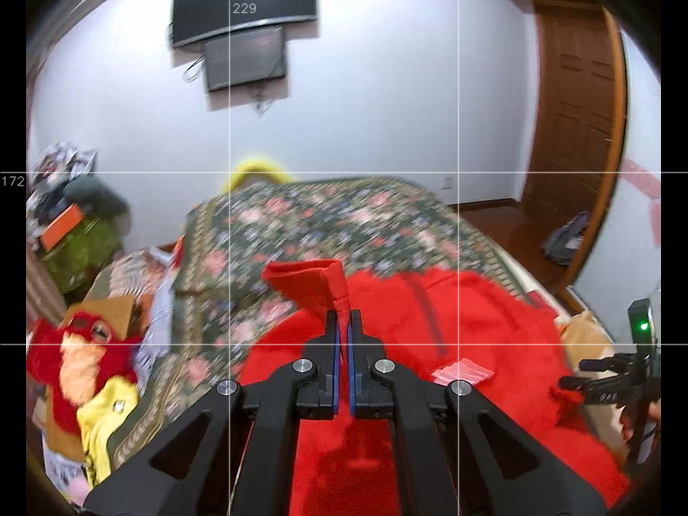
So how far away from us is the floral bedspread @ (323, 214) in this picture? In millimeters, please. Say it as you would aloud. Five hundred sixty-seven millimetres.
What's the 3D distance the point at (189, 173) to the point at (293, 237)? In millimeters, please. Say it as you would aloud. Nine hundred seventy-six millimetres.
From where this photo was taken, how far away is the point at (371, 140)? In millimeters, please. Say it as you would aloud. One thousand two hundred forty-three millimetres.
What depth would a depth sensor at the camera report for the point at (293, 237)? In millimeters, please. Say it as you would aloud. Four hundred eighty-nine millimetres.
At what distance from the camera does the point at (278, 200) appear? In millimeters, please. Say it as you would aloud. Five hundred sixty millimetres.
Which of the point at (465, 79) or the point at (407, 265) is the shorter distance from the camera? The point at (407, 265).
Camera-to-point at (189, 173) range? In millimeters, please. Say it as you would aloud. One thousand thirty-nine millimetres.
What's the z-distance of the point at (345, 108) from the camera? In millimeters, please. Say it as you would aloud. One thousand ninety-six millimetres.
